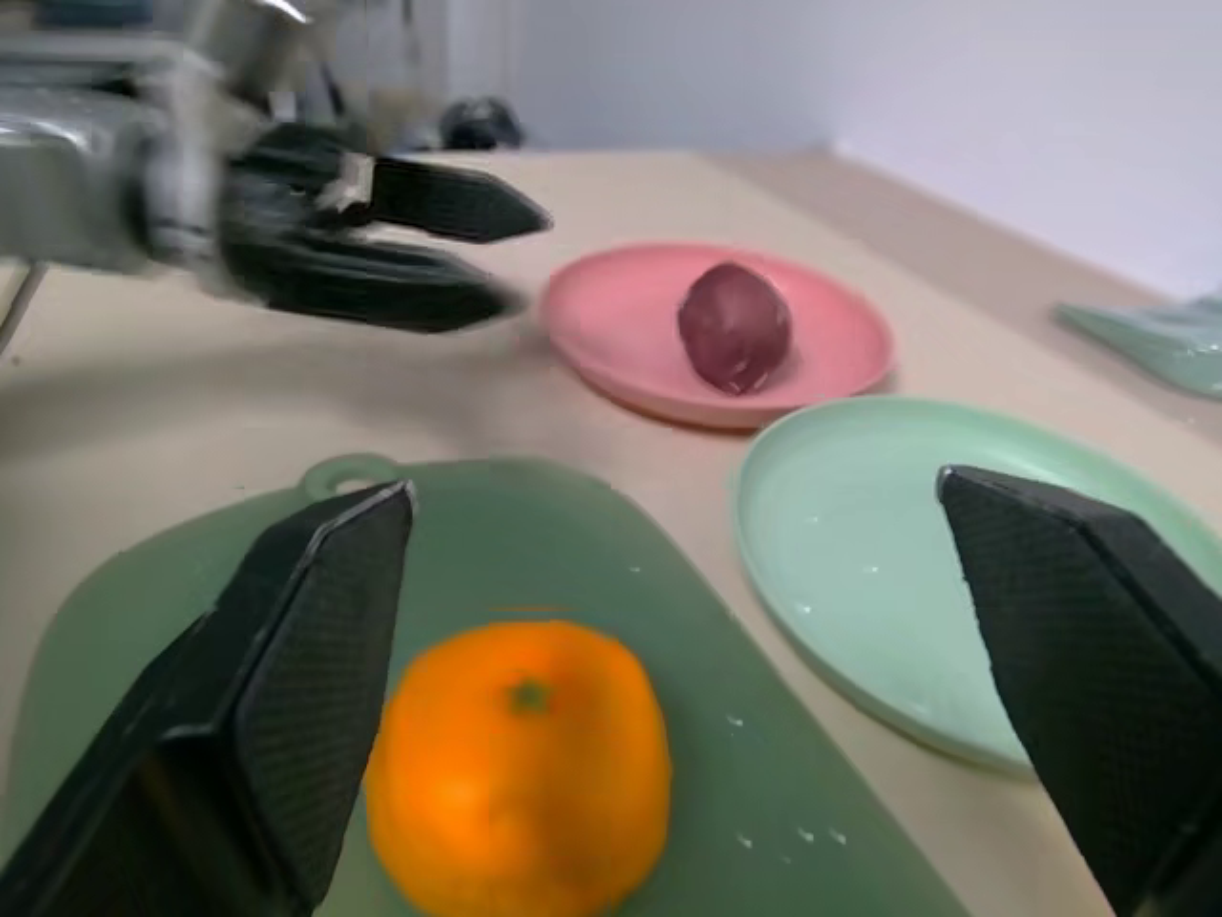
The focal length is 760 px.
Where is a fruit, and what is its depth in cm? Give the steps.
Pixel: (736, 329)
Edges: (689, 291), (778, 366)
Size in the image = sqrt((778 - 689)**2 + (366 - 291)**2) = 116 px
Physical size ~ 5.9 cm
Distance from the camera = focal length * physical size / size in the image = 760 * 5.9 / 116 = 38.7 cm
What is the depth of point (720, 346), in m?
0.375
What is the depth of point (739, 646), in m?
0.257
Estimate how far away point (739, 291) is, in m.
0.375
